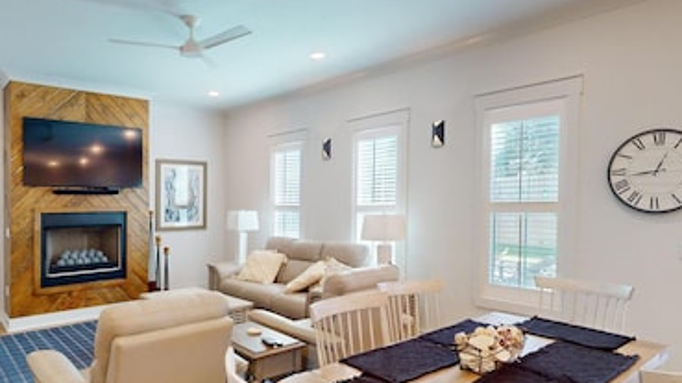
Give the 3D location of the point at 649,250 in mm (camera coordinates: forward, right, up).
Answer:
(3550, 2091, -423)

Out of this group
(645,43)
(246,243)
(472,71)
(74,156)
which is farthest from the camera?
(246,243)

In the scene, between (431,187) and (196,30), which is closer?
(196,30)

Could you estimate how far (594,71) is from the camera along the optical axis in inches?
150

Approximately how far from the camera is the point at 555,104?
4002 mm

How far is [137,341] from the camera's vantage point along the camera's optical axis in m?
1.92

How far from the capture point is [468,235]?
4418mm

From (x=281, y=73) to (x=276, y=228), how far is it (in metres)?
2.22

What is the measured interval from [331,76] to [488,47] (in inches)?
71.8

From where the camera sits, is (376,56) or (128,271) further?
(128,271)

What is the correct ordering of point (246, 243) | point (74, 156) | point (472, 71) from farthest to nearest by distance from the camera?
point (246, 243)
point (74, 156)
point (472, 71)

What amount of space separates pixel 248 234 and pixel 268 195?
30.5 inches

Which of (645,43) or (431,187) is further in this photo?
(431,187)

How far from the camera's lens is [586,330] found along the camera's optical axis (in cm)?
258

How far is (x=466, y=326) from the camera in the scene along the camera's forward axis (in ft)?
8.42

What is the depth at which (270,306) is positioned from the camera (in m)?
4.85

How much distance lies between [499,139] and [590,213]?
0.93 m

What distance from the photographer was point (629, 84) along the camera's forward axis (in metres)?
3.66

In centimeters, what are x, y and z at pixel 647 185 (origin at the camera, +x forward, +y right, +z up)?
(356, 207, 2)

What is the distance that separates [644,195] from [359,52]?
2626 mm

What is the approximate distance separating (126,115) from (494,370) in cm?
544

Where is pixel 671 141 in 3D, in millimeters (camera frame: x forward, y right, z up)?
(3475, 2155, 317)

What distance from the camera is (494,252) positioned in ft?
14.0
